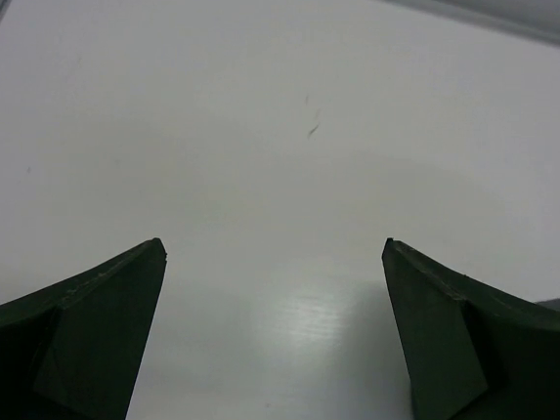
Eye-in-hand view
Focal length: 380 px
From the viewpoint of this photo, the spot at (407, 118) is 45.7 centimetres away.
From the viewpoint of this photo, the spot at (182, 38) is 45.0 centimetres away.
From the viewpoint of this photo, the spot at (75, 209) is 37.0 centimetres away.
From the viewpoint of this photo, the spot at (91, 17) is 44.2 centimetres away.
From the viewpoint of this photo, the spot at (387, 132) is 44.7 centimetres away.
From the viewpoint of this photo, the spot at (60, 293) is 9.4 centimetres away.
